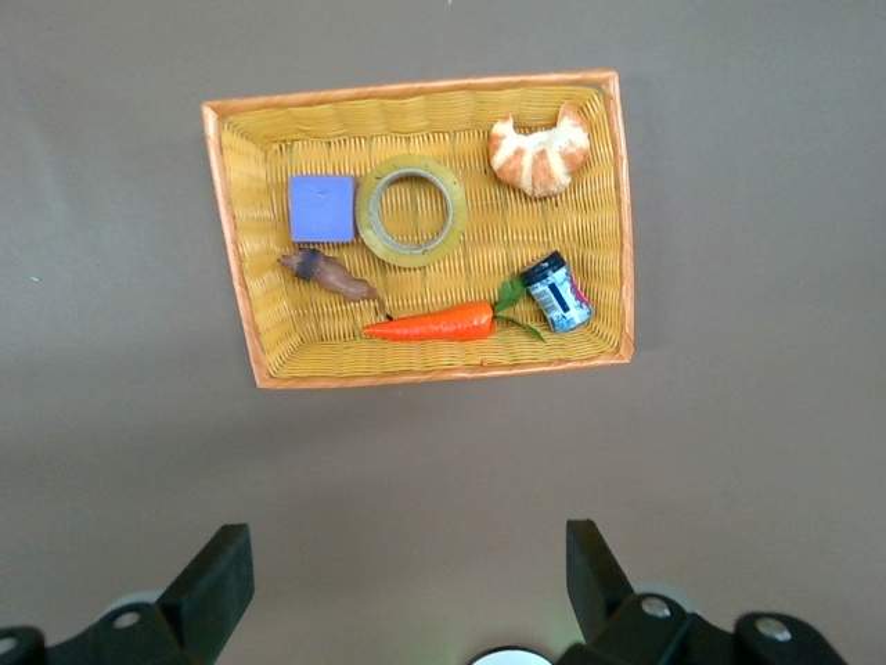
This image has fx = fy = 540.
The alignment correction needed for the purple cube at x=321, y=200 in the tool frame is 105 mm to the left and 147 mm up.
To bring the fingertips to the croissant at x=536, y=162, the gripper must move 103 mm to the right, 185 mm up and 381 mm forward.
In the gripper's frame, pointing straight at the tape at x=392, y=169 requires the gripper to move up.
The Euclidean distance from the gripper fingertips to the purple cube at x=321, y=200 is 413 mm.
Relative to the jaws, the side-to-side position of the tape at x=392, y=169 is 39 mm to the left.
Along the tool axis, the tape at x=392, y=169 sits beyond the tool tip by 401 mm.
